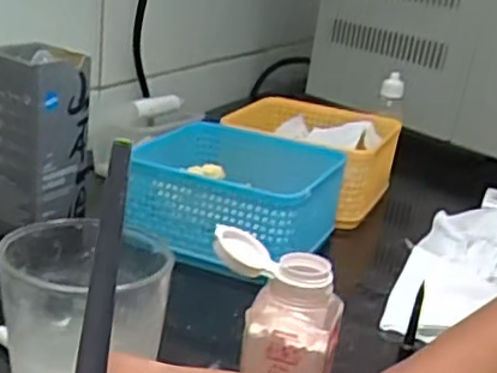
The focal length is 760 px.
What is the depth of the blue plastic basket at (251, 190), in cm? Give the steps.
Edges: (127, 196), (340, 196)
True size ≈ 15.7 cm
Size in the image = 340 − 127 = 213 px
Depth = focal length × true size ÷ size in the image = 760 × 15.7 ÷ 213 = 56.0 cm
